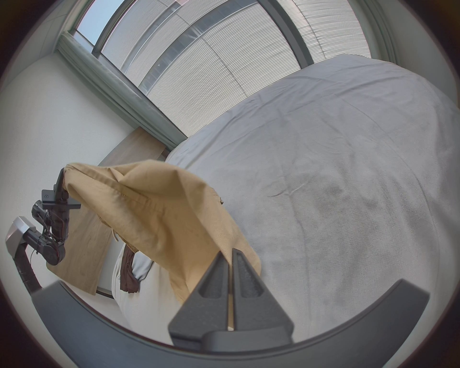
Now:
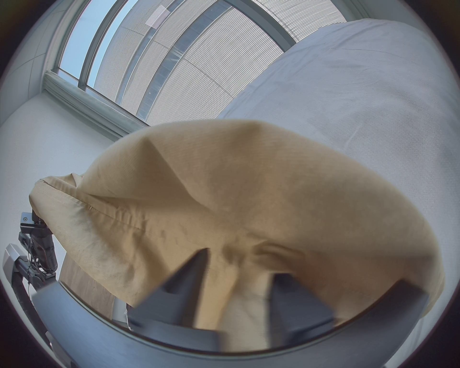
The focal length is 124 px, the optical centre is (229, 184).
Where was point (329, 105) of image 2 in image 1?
[298, 159]
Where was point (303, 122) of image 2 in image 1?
[278, 165]
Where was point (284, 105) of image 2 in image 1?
[274, 141]
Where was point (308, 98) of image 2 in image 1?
[291, 145]
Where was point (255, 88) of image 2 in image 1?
[262, 102]
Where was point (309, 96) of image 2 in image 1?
[292, 143]
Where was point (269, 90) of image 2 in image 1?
[271, 116]
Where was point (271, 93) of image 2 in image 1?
[271, 121]
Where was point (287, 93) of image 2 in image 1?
[281, 130]
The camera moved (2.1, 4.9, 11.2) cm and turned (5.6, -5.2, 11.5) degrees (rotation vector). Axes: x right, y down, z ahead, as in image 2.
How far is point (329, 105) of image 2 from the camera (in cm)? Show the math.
Same point in image 1: (298, 159)
Lens distortion: too large to triangulate
Estimated depth ≈ 12.4 cm
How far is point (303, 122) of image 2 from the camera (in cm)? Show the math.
Same point in image 1: (278, 165)
Lens distortion: too large to triangulate
Estimated depth ≈ 15.3 cm
